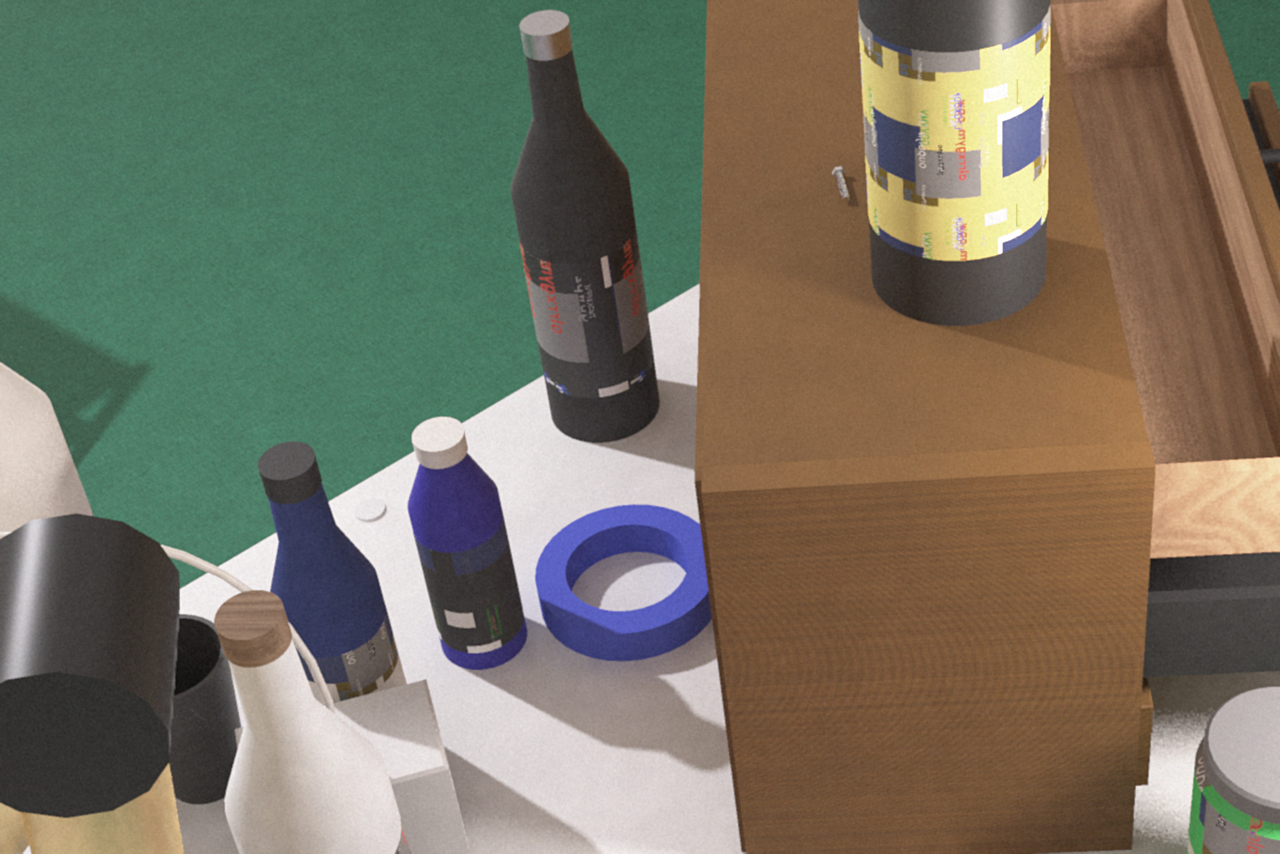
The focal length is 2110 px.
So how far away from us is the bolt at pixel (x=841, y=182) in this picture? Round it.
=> 45 inches
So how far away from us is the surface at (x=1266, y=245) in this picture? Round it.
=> 43 inches
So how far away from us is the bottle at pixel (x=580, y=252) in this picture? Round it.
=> 52 inches
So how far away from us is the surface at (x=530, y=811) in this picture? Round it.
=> 47 inches
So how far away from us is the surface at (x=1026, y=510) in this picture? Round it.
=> 38 inches
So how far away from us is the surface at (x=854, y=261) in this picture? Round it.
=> 43 inches
